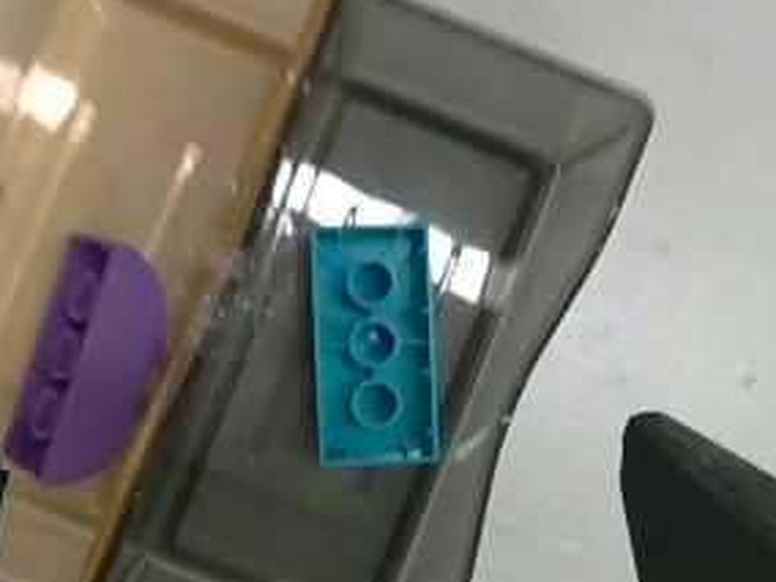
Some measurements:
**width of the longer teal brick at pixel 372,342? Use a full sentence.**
The estimated width of the longer teal brick at pixel 372,342 is 3.3 centimeters.

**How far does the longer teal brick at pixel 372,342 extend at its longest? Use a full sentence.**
The overall length of the longer teal brick at pixel 372,342 works out to 6.4 centimeters.

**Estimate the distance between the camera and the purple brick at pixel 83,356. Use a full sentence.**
The purple brick at pixel 83,356 sits 26.7 centimeters from the camera.

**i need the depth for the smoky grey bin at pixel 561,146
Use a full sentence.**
The smoky grey bin at pixel 561,146 lies at roughly 30.1 centimeters from the camera.

